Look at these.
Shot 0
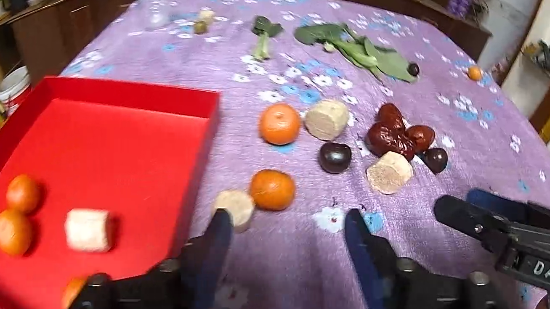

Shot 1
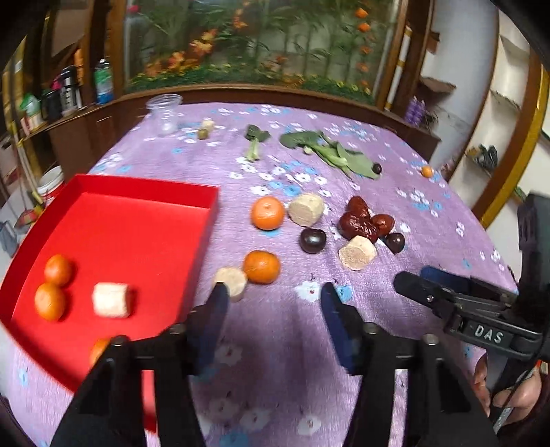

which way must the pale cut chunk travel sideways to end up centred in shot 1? left
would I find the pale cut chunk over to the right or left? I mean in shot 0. right
